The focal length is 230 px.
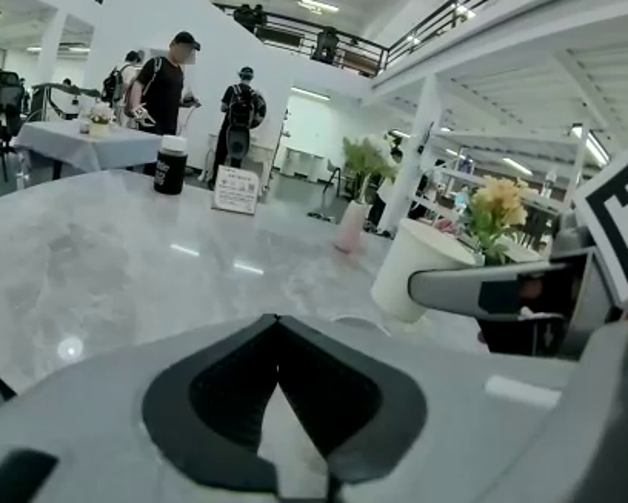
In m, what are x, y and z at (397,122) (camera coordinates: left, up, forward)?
(-2.125, 3.012, 4.979)

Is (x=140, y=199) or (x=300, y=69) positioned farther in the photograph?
(x=300, y=69)

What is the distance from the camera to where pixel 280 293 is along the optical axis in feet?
1.214

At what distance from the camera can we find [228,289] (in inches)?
13.05

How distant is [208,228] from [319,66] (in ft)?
16.587

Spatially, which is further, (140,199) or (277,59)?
(277,59)

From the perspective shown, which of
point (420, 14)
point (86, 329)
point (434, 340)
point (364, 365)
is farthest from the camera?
point (420, 14)

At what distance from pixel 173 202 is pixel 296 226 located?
338 mm

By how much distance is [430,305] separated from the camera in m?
0.166

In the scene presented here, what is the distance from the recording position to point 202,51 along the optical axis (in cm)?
238.5

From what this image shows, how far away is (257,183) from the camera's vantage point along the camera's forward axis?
1.975 feet

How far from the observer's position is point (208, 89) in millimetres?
2671

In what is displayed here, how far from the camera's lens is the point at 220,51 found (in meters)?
2.476

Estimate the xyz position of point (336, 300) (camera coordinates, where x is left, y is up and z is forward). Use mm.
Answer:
(-38, -84, 404)

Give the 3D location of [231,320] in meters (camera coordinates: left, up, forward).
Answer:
(0.101, -0.090, 0.284)

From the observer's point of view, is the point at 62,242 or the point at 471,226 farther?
the point at 471,226

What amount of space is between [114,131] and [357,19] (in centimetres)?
597.3

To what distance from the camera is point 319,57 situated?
3.940 metres

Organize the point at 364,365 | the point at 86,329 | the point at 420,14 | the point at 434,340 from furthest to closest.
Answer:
the point at 420,14, the point at 434,340, the point at 86,329, the point at 364,365

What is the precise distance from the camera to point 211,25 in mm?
2242

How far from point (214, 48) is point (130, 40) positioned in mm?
1434

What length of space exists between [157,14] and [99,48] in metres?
1.138

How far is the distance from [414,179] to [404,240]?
3135 mm
